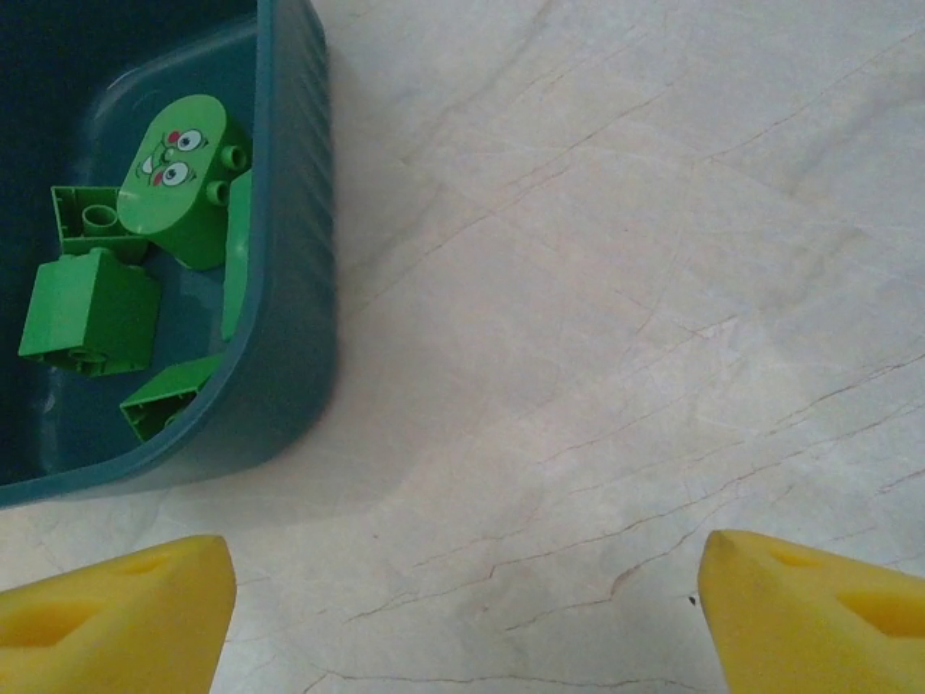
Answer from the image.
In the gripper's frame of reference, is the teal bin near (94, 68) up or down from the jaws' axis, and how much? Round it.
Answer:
Move 0.07 meters up.
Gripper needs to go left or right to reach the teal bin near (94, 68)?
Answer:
Easy: left.
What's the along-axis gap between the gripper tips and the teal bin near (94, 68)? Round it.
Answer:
The teal bin near (94, 68) is 0.24 meters ahead.
